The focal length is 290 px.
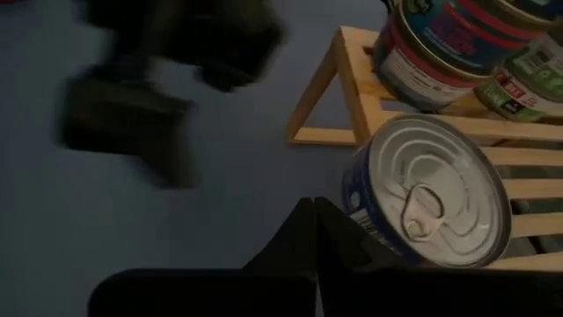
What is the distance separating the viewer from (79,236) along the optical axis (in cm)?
26.1

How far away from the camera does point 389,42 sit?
202 mm

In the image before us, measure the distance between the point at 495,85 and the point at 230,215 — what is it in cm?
27.2

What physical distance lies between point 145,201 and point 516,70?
34.6 centimetres

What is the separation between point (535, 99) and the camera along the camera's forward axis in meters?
0.223

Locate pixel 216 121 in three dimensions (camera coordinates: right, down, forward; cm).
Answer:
(-8.4, -4.9, 35.6)

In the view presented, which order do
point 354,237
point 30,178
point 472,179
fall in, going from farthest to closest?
point 30,178 → point 472,179 → point 354,237

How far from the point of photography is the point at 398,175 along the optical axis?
0.450 ft

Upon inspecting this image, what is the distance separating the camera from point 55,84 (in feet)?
1.033

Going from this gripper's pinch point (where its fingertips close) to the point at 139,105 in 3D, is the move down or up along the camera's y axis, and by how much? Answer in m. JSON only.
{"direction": "up", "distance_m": 0.045}

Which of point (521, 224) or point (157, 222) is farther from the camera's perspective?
point (157, 222)

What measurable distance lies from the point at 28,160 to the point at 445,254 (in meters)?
0.354

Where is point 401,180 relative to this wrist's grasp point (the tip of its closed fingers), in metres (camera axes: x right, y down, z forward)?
(0.045, -0.009, 0.027)

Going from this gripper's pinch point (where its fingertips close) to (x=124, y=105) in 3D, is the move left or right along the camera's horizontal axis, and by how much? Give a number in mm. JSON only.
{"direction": "left", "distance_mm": 84}

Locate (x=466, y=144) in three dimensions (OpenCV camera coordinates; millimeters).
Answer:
(101, -9, 158)

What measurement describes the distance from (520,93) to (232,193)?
278 millimetres

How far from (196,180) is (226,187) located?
0.034 m

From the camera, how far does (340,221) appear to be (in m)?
0.083

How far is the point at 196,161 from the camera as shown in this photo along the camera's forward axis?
1.068 ft

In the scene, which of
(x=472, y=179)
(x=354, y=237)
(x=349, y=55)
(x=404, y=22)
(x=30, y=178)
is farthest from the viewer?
(x=30, y=178)

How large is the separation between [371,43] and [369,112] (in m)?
0.071

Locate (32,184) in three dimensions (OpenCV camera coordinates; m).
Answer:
(-0.238, 0.023, 0.268)

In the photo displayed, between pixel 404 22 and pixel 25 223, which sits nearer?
pixel 404 22

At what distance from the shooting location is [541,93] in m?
0.218

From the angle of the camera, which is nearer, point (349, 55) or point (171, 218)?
point (349, 55)

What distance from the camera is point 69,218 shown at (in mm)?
265

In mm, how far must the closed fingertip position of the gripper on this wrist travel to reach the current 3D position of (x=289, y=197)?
233
